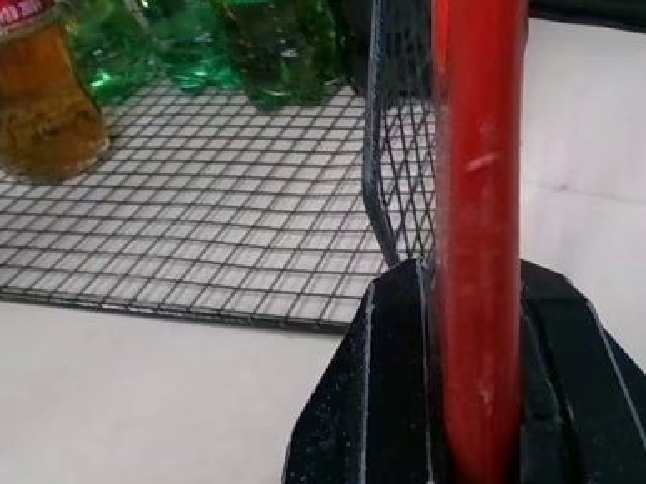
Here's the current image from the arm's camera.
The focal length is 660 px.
excess range of the spot at [124, 413] relative to the opener at [480, 138]: 6.2 inches
camera-to-spot at [49, 366] distance: 9.2 inches
the spot at [95, 210] → the opener at [480, 138] length: 11.2 inches
nearer item, the spot at [95, 210] vs the spot at [353, 348]: The spot at [353, 348]
measured distance the spot at [124, 413] to the spot at [353, 348]: 6.3 inches
the spot at [188, 157] z distance from camera: 13.5 inches
farther from camera (the spot at [40, 185] vs the spot at [573, 133]): The spot at [40, 185]
